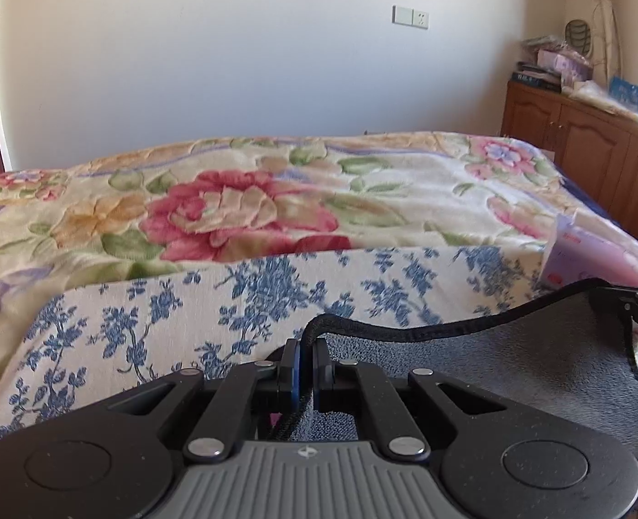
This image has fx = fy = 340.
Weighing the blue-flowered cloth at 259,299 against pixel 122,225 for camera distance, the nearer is the blue-flowered cloth at 259,299.
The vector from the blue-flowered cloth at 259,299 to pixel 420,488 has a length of 9 inches.
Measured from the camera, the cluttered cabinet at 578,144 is 41 inches away.
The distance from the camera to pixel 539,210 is 20 inches.
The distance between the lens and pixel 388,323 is 10 inches.
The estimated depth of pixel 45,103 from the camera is 41 inches.
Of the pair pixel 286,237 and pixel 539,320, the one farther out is pixel 286,237.
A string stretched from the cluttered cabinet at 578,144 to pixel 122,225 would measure 62 inches.
